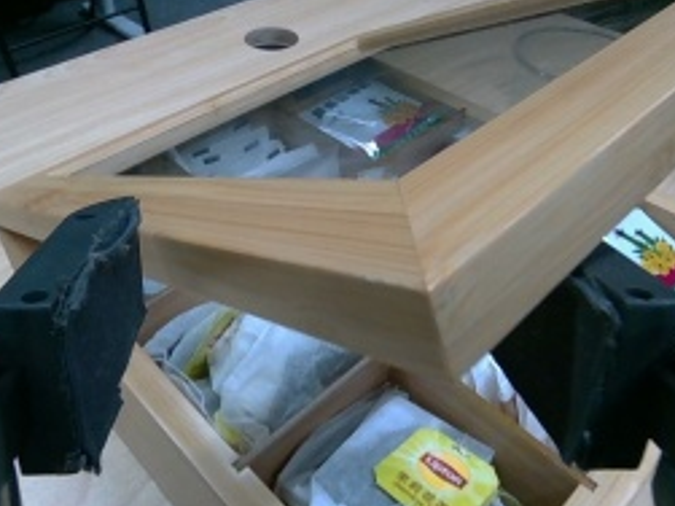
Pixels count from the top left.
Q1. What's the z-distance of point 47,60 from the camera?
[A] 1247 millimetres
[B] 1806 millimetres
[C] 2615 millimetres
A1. [B]

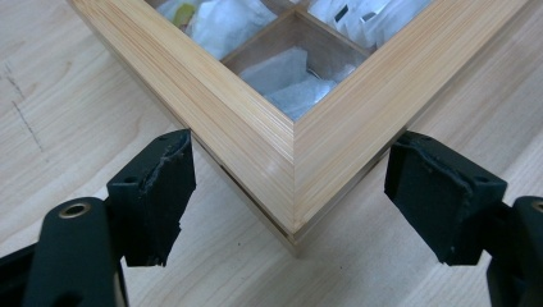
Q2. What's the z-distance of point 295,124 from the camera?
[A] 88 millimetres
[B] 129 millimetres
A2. [A]

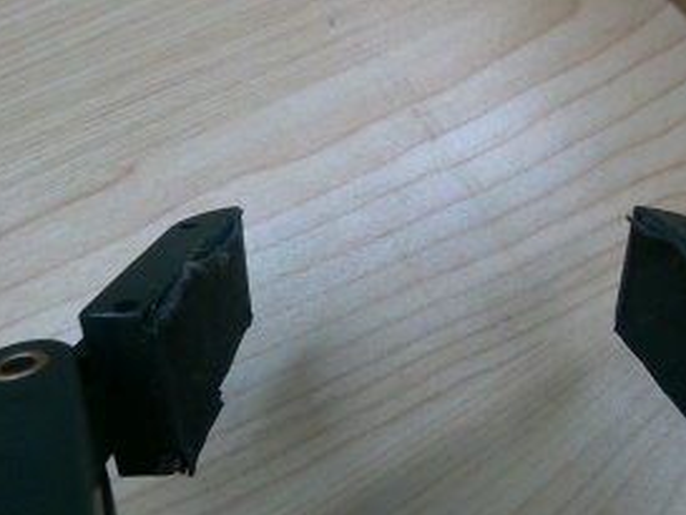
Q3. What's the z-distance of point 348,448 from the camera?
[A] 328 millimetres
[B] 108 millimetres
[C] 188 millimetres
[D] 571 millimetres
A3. [B]

